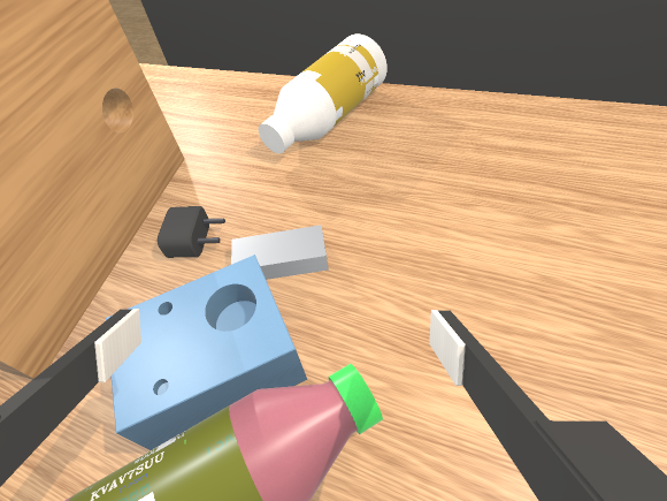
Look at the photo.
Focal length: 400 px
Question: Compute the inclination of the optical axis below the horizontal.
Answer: 54°

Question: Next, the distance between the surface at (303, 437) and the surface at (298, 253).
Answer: 12.4 cm

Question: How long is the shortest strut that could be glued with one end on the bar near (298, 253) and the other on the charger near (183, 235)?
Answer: 1.2 cm

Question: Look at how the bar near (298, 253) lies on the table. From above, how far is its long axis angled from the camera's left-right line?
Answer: 8°

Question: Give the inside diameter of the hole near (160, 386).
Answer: 0.8 cm

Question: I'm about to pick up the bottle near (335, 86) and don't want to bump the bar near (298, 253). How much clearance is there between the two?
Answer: 8.5 cm

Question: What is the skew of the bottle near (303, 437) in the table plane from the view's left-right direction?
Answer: 30°

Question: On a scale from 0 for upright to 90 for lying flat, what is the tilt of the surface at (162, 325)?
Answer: 90°

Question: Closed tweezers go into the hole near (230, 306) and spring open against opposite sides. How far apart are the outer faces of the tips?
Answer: 2.9 cm

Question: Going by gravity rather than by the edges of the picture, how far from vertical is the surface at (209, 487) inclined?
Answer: 74°

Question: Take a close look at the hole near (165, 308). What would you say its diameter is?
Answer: 0.9 cm

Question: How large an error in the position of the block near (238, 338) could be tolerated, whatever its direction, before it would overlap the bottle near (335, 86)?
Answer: 12.4 cm

